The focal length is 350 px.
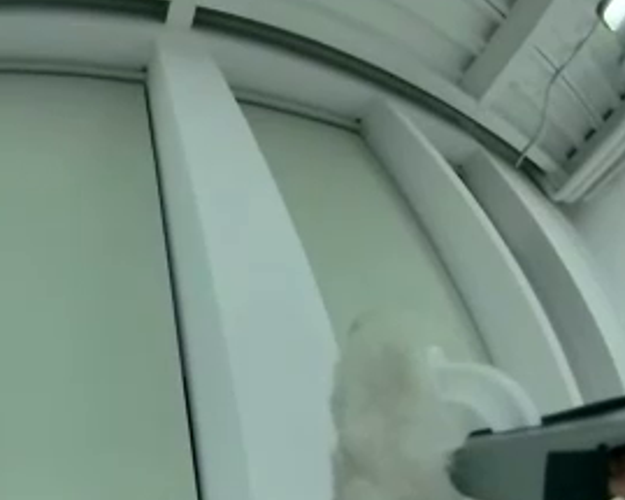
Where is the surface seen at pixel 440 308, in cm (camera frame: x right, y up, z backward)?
(43.7, -18.2, -123.6)

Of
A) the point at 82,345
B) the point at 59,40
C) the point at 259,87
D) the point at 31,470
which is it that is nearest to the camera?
the point at 31,470

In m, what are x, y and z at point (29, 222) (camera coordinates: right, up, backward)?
(-0.615, 0.098, -0.625)

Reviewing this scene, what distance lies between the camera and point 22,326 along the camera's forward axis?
48.5 centimetres

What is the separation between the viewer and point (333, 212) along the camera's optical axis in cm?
122.7

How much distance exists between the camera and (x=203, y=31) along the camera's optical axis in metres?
1.288

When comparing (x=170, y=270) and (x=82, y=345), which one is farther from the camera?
(x=170, y=270)

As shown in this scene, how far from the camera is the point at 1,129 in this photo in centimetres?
75.8

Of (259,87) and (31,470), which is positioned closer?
(31,470)

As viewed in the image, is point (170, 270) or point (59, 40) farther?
point (59, 40)

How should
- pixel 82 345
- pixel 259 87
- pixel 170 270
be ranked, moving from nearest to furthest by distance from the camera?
pixel 82 345
pixel 170 270
pixel 259 87

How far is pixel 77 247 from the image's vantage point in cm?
65.2

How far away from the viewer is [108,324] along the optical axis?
0.583 m

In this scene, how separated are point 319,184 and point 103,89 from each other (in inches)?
32.79

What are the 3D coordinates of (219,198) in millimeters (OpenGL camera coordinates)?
(-182, 108, -710)

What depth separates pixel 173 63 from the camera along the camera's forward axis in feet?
3.478

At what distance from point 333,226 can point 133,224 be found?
62.8 cm

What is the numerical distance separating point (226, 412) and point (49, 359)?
346 millimetres

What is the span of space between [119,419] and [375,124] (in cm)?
166.9

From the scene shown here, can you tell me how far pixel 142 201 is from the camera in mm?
828

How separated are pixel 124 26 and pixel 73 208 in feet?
2.755

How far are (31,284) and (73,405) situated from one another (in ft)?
0.899

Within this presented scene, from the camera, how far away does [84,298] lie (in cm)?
58.9
